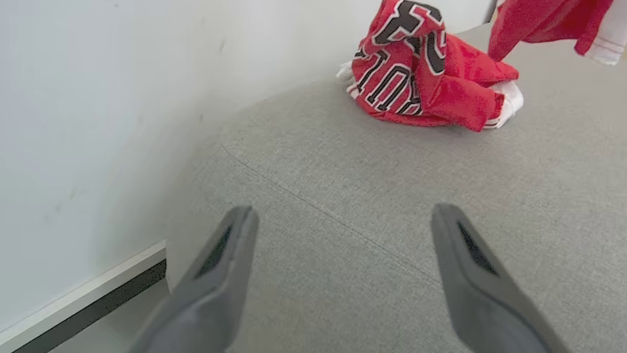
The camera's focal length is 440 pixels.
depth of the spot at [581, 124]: 522 mm
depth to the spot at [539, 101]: 557 mm
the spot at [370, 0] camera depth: 820 mm
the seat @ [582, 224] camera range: 370 mm
